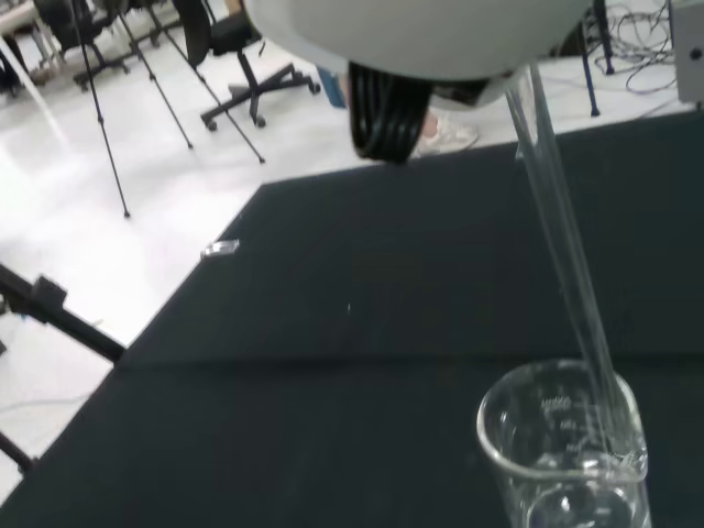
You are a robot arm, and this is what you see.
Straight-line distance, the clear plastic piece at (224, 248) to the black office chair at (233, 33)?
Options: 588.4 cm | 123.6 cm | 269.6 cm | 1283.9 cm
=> 269.6 cm
